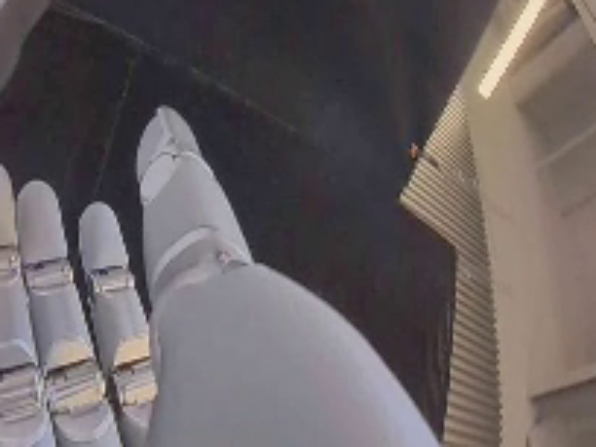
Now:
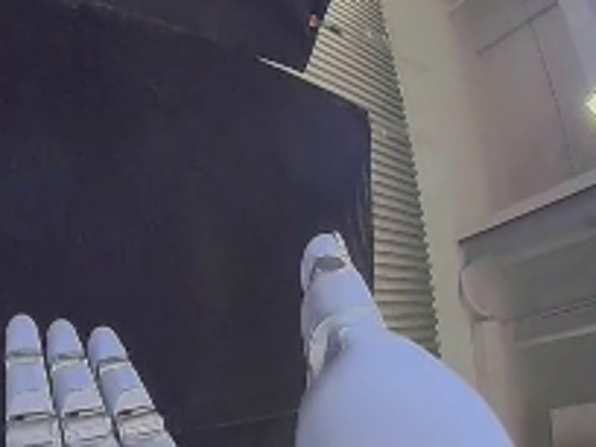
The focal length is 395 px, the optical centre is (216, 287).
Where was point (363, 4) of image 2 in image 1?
[457, 148]
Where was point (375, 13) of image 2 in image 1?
[468, 158]
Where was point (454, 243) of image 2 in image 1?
[526, 399]
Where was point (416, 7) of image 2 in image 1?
[507, 160]
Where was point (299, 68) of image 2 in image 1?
[396, 192]
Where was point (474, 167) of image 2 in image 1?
[552, 327]
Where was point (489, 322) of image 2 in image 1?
out of view
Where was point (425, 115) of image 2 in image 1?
[508, 266]
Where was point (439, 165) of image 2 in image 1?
[518, 317]
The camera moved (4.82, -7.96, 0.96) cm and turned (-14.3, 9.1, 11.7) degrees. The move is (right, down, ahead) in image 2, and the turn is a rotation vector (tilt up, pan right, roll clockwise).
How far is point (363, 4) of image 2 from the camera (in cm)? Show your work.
Same point in image 1: (457, 148)
Lens distortion: too large to triangulate
Estimated depth ≈ 153.0 cm
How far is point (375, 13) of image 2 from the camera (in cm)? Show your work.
Same point in image 1: (468, 158)
Lens distortion: too large to triangulate
Estimated depth ≈ 157.3 cm
